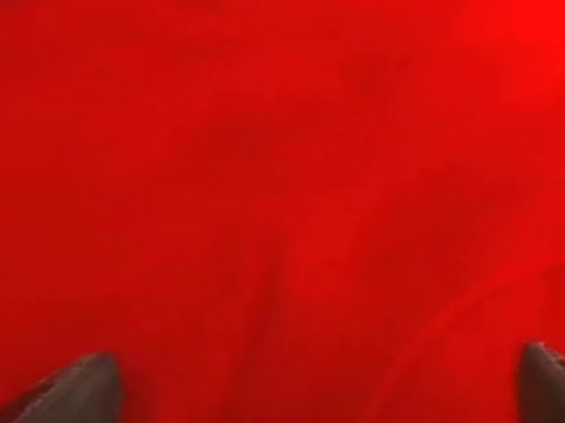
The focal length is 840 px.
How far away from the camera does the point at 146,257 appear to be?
169 mm

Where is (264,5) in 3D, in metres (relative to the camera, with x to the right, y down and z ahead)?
(-0.004, -0.046, 0.191)

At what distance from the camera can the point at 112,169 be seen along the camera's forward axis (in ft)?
0.574

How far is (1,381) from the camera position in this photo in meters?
0.158

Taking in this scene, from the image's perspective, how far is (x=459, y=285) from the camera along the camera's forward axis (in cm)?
16.9

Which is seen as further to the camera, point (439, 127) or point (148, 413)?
point (439, 127)

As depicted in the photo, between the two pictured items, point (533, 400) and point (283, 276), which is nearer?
point (533, 400)

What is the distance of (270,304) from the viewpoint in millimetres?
166

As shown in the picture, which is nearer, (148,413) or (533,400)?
(533,400)

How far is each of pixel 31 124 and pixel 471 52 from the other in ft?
0.326

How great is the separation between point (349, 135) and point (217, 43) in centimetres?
3.5

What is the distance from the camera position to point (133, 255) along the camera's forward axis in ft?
0.555

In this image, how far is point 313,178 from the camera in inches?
7.06

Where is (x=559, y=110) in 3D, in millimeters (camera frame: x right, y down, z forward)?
(64, -23, 194)

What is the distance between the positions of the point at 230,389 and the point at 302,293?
2.4 cm

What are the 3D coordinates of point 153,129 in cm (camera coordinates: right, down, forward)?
(-2.7, -1.7, 17.9)

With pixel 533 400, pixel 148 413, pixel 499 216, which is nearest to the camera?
pixel 533 400

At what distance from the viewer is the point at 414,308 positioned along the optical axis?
0.165m

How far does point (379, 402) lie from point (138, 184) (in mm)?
66

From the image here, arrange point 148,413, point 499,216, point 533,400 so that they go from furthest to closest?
1. point 499,216
2. point 148,413
3. point 533,400

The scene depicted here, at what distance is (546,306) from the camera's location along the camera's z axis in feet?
0.559

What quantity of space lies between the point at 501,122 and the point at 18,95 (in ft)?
0.343

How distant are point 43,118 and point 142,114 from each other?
2.0 cm
